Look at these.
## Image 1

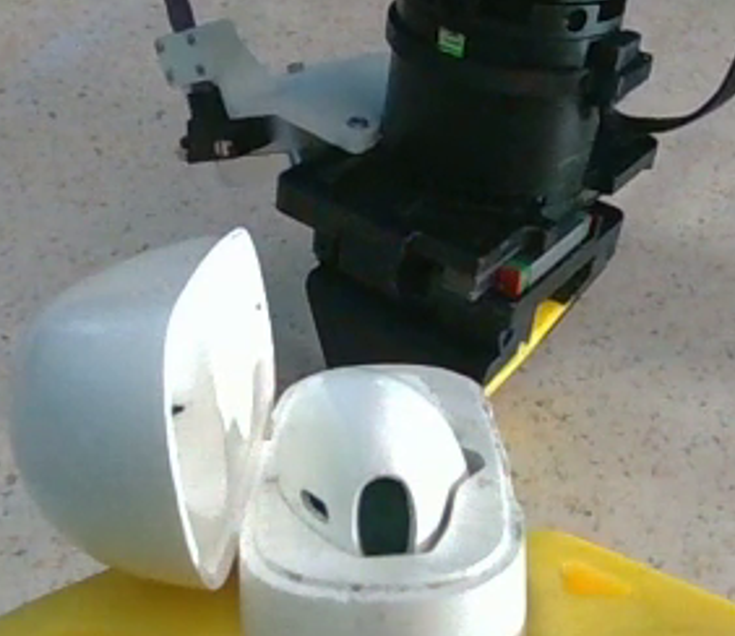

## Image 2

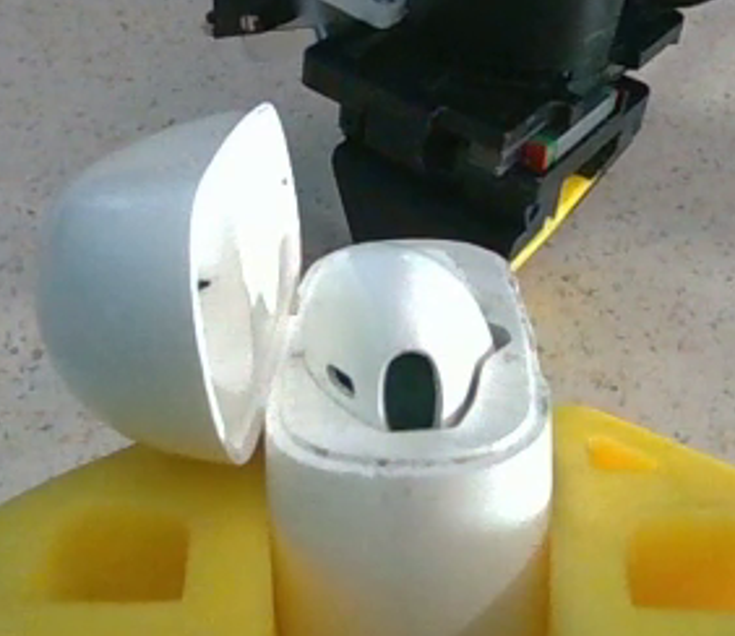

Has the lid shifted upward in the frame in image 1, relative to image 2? No.
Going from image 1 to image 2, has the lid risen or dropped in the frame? Risen.
